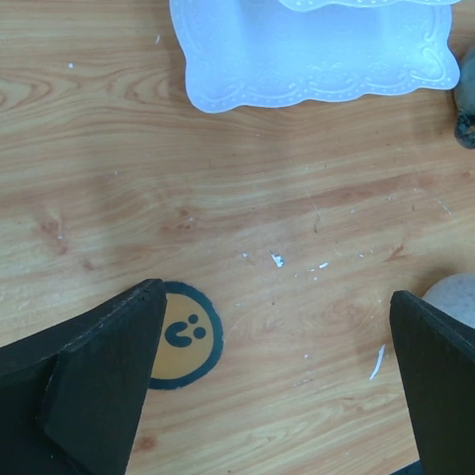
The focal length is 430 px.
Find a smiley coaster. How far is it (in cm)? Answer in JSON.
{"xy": [191, 345], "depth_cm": 33.1}
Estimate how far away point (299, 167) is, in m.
0.357
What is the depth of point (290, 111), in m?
0.352
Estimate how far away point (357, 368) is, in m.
0.384
